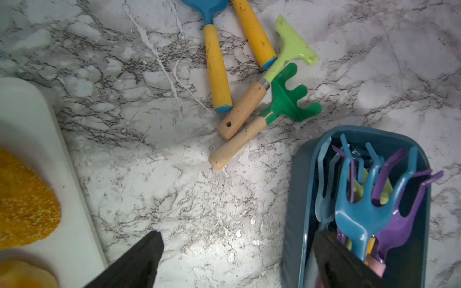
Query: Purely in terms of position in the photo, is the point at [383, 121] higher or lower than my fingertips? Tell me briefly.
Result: In the photo, the point at [383, 121] appears higher than the fingertips.
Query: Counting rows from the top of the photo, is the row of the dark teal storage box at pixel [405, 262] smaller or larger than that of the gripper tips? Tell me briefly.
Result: The row number is larger for the dark teal storage box at pixel [405, 262].
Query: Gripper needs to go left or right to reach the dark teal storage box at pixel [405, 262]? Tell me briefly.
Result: Right, I think.
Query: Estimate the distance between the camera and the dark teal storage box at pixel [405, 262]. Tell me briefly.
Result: The depth is 20.1 cm.
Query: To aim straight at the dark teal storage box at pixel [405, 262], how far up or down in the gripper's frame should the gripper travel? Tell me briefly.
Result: Move 12.4 cm down.
